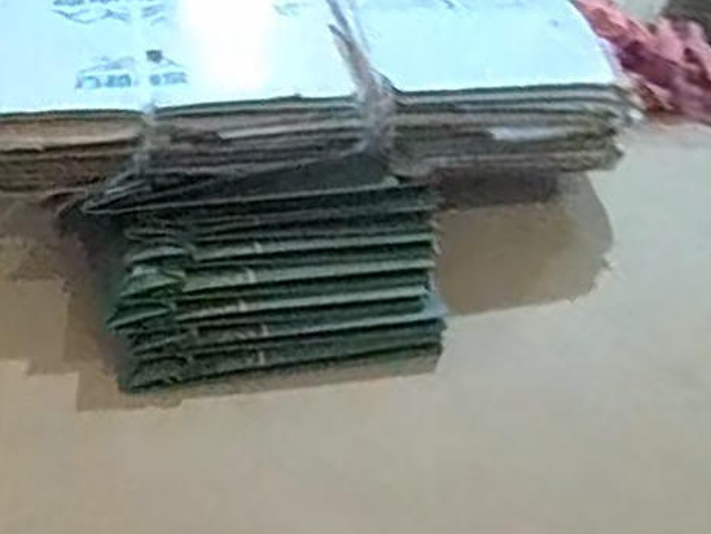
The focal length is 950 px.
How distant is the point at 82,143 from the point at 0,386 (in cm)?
20.9

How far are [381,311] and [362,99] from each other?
182 millimetres

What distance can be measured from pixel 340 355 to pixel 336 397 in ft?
0.12

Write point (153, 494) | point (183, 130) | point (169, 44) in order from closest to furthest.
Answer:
point (153, 494), point (183, 130), point (169, 44)

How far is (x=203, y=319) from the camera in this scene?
75.1 centimetres

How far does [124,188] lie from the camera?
2.555 ft

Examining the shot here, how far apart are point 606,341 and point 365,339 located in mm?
196

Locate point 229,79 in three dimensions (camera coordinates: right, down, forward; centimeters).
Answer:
(-11.4, -16.6, 82.2)

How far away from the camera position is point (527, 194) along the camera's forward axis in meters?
0.93

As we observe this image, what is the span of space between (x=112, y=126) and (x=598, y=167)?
473 millimetres

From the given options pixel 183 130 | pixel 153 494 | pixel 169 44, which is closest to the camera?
pixel 153 494

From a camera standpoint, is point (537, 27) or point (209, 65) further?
point (537, 27)

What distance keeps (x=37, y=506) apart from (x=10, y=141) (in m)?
0.29

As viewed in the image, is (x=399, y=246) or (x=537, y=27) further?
(x=537, y=27)

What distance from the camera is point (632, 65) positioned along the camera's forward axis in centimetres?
110.2

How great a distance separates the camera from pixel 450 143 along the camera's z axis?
2.770 feet

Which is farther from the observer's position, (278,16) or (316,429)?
(278,16)

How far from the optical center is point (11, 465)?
687mm

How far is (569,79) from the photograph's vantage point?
86.3 centimetres

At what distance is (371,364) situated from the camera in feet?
2.60

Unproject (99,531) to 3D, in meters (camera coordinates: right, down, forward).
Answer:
(-0.188, 0.192, 0.677)

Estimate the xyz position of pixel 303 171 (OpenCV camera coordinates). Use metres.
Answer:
(-0.047, -0.082, 0.805)

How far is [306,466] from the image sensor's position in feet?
2.41
